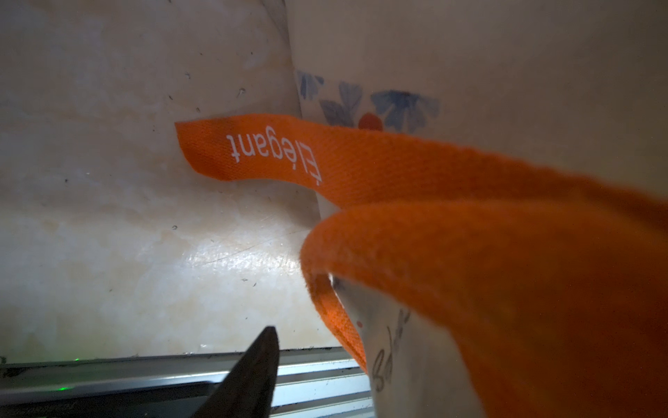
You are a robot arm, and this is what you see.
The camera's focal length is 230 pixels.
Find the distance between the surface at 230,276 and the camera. 18.0 cm
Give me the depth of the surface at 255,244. 18.2 cm
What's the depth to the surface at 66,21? 12.2 cm
